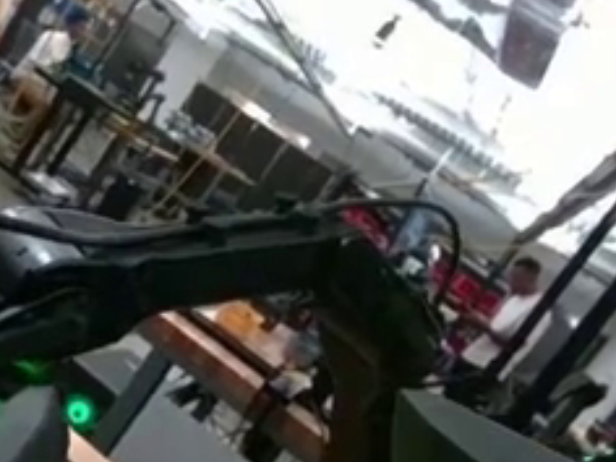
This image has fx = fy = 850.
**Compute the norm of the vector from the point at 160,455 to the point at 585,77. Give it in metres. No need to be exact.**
3.76 metres

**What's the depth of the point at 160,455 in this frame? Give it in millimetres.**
1746 millimetres

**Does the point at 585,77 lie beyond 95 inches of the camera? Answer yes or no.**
Yes

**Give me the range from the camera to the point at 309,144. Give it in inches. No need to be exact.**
208 inches

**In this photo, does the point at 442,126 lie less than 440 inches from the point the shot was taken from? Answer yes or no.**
Yes

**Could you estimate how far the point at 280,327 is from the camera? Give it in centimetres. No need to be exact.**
227 centimetres

